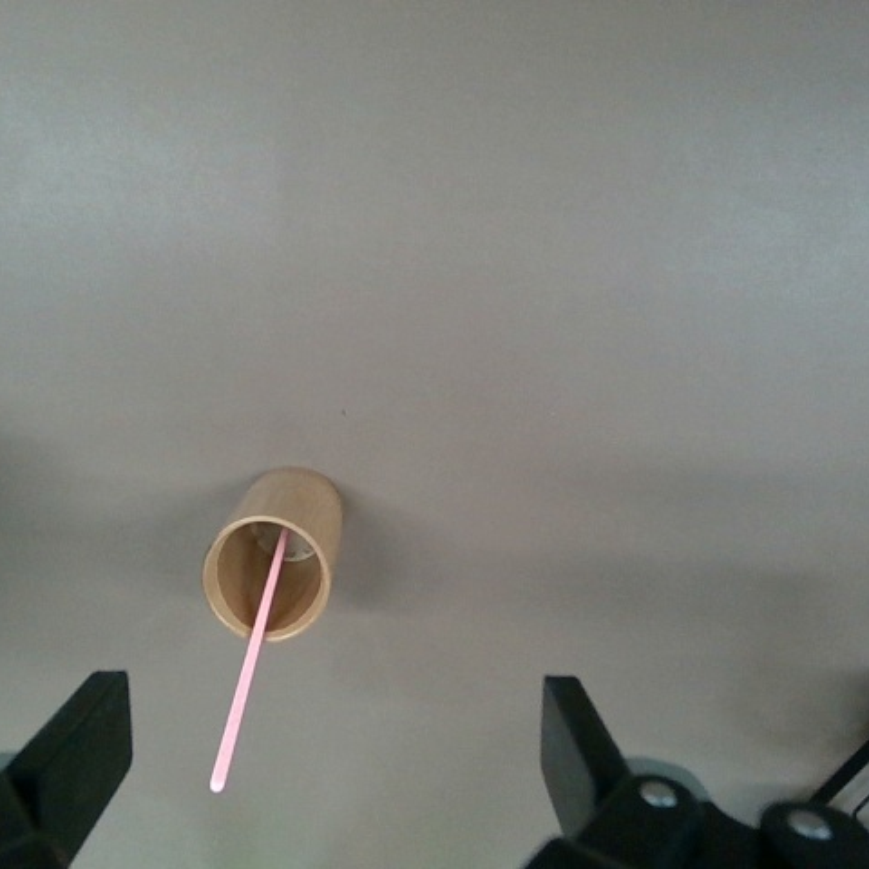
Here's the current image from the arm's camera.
Up or down from the gripper's aim in the wrist cam: how far to the pink chopstick (cm)? Count down as positive.

13.6

How much reach is still needed along the approach axis to get level with the pink chopstick (cm)?

19.0

